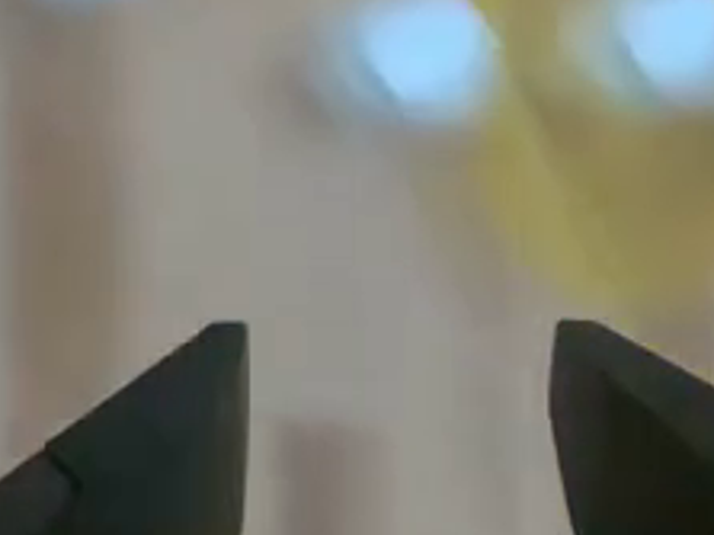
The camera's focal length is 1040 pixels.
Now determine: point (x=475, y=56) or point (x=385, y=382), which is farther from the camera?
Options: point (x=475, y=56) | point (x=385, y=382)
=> point (x=385, y=382)
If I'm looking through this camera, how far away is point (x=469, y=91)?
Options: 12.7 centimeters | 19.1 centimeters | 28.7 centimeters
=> 28.7 centimeters
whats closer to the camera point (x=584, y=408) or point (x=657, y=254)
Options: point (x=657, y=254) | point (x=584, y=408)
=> point (x=584, y=408)
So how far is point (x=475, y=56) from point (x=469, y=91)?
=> 1.0 centimeters
